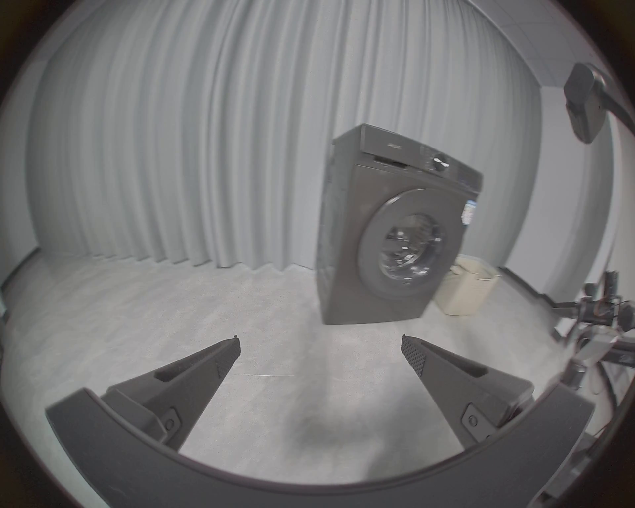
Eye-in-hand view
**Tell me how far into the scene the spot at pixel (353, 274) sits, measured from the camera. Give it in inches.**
25.9 in.

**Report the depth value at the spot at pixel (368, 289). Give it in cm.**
70.7 cm.

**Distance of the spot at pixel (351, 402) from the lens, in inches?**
19.5 in.

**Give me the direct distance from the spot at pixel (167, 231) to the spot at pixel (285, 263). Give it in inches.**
33.3 in.

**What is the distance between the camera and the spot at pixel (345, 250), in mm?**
605 mm.

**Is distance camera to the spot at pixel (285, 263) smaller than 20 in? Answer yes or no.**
No.

